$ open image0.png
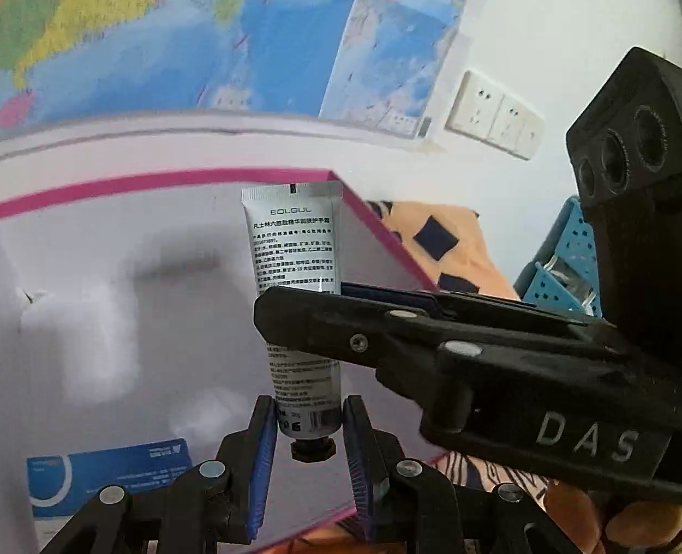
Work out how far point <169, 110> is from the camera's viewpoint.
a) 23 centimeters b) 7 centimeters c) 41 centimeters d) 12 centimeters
a
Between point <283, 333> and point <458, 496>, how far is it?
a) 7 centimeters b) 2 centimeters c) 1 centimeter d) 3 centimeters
a
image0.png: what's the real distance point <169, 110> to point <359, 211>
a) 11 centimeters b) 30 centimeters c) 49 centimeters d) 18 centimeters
d
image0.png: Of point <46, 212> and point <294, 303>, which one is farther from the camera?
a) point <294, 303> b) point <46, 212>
b
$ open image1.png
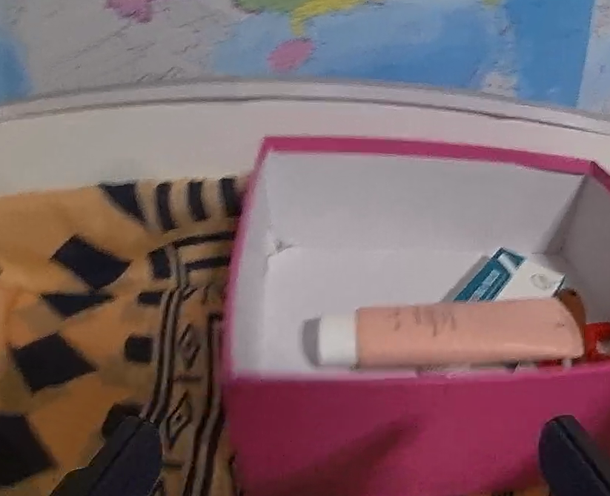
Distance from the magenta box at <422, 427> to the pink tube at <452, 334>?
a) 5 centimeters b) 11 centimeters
b
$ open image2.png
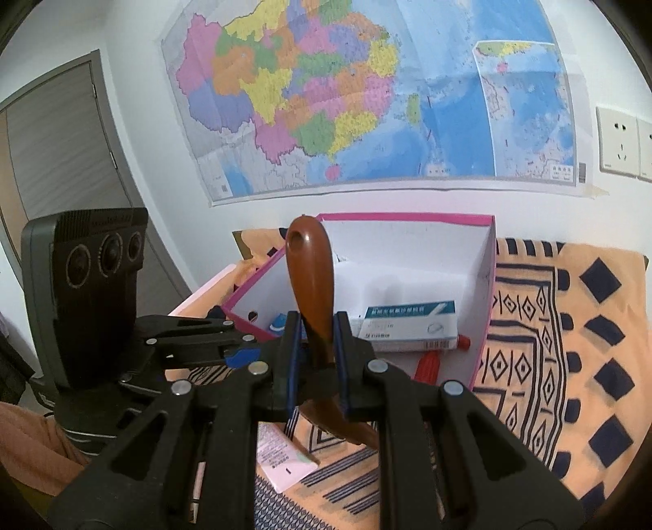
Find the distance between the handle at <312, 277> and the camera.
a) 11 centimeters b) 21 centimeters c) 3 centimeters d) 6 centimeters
a
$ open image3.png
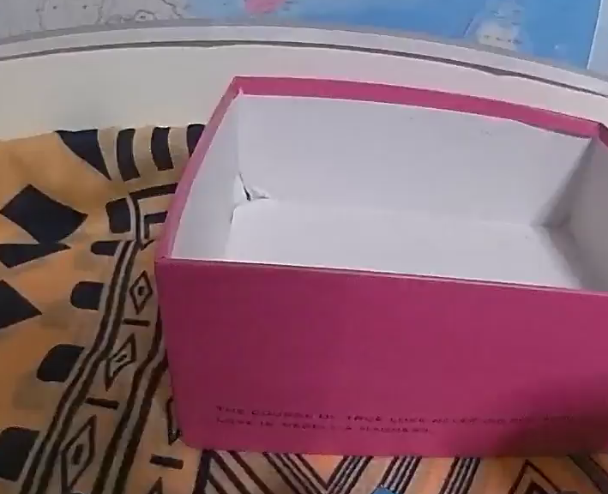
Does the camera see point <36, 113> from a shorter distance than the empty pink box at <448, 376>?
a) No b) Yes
a
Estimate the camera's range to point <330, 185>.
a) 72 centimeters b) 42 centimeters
b
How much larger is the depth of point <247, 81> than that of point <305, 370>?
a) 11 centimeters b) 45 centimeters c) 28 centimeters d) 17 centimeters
d
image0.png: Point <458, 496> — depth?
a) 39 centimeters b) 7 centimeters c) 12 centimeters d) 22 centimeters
b
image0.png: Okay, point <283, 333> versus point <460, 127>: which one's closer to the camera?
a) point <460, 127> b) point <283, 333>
b
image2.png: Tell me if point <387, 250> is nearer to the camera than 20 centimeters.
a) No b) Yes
a
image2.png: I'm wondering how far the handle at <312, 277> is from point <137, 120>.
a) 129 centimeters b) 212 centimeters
a
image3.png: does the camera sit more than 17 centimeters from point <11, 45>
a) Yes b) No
a
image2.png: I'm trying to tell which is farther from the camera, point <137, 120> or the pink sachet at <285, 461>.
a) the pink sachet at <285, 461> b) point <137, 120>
b
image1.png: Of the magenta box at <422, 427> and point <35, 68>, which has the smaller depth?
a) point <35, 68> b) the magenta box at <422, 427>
b
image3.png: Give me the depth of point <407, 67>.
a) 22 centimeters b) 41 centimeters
b
